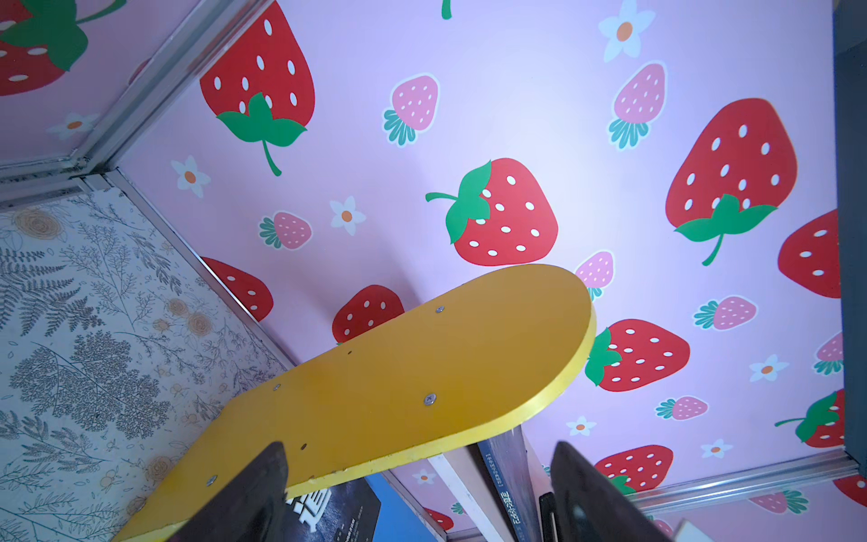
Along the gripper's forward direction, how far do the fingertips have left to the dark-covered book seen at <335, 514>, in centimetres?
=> 16.4 cm
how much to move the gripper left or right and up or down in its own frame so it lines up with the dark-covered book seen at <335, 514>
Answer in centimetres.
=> 10.6 cm left, then 33.2 cm down
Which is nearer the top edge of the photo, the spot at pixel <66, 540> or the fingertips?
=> the fingertips
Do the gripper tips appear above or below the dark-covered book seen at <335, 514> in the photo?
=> above
